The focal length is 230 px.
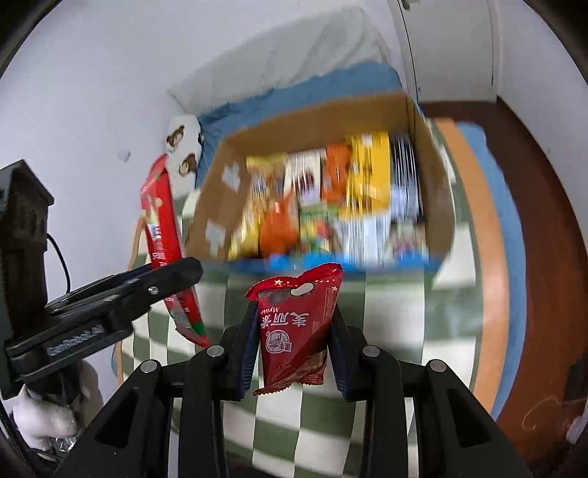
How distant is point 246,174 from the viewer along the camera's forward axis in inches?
16.53

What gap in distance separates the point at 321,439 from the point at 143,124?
5.606ft

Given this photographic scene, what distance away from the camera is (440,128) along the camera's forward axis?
29.2 centimetres

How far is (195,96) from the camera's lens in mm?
1308

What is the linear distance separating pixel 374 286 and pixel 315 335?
195 mm

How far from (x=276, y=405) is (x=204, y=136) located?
1.547 m

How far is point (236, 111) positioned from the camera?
4.248 ft

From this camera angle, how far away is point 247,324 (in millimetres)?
97

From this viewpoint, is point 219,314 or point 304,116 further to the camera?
point 219,314

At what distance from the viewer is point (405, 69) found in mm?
1076

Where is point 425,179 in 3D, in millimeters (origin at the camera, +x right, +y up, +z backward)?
(168, 88, -243)

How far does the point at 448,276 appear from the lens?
0.752ft

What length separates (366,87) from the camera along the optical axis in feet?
2.938

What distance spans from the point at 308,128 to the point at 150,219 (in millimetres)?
288

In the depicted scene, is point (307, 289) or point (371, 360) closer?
point (371, 360)

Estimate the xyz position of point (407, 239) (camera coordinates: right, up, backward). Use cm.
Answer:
(13.8, 1.2, -24.9)

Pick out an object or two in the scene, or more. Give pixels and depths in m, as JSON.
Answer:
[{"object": "smaller dark red snack packet", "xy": [294, 327], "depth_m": 0.101}]
